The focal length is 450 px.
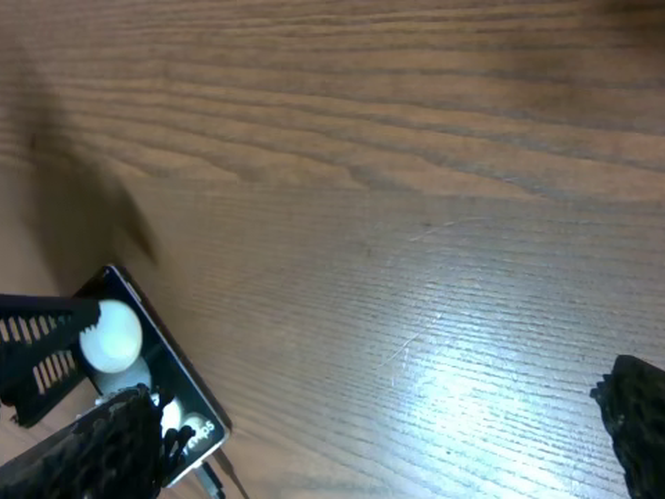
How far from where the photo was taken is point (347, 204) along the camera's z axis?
26.2 cm

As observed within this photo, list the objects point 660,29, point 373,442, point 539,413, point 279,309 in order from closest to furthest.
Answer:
point 660,29 < point 539,413 < point 373,442 < point 279,309

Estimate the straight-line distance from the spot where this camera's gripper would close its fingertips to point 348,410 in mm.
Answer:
197

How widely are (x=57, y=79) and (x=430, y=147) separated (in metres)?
0.32

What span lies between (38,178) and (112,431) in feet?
1.30

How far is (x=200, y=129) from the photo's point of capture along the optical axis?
12.18 inches

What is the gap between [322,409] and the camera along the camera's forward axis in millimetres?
290

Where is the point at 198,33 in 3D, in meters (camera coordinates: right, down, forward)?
(-0.087, -0.141, 0.300)

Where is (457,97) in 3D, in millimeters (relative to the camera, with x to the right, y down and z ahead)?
(64, -77, 223)

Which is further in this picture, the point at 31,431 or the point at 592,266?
the point at 31,431

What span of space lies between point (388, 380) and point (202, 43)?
9.64 inches

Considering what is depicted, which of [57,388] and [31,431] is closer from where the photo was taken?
[57,388]

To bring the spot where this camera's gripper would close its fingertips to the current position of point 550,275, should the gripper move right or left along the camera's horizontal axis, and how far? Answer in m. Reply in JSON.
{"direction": "right", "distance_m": 0.100}

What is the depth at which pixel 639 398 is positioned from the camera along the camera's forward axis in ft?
0.25

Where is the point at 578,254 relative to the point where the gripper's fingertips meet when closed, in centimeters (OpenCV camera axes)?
(11.0, -3.2, 11.0)

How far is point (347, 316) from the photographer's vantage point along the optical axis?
0.890 feet

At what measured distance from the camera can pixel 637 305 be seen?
0.640 ft

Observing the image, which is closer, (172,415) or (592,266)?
(592,266)

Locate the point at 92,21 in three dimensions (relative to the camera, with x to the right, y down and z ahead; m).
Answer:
(-0.180, -0.171, 0.348)

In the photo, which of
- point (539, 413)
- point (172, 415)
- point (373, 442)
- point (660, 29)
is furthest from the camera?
point (172, 415)

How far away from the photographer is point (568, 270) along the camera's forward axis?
208 mm

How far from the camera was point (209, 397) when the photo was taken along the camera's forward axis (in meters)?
0.34

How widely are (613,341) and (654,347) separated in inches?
0.67

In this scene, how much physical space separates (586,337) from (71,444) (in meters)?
0.21

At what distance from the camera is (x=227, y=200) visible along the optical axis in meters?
0.30

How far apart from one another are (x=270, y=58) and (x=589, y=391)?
25.5cm

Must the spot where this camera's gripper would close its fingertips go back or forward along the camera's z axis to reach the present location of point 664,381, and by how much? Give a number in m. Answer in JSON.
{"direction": "back", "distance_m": 0.022}
